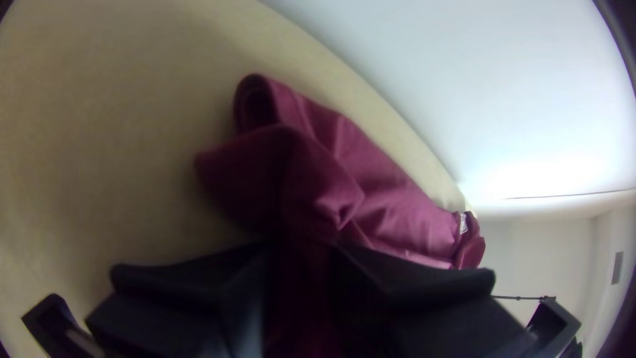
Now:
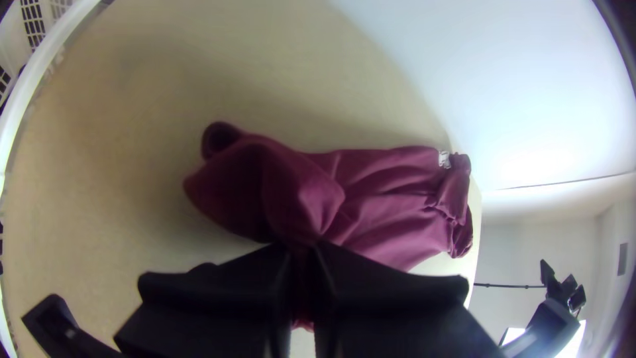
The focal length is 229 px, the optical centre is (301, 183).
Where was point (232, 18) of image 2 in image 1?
out of view
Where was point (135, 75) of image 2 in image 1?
out of view
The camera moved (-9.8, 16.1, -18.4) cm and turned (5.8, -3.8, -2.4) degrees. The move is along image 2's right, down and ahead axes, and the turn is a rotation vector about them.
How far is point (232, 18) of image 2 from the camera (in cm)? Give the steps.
In image 1: out of view, so can't triangulate
Depth by eye ≈ 18.3 cm
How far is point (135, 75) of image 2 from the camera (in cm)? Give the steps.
In image 1: out of view, so can't triangulate
Depth by eye ≈ 13.0 cm
